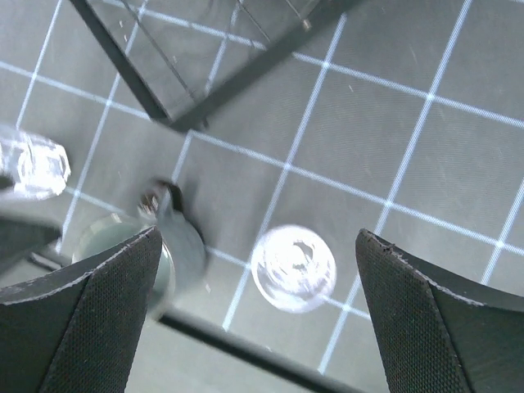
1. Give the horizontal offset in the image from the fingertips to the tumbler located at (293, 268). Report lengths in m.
right by 0.032
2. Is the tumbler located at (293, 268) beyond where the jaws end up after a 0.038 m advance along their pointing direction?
Yes
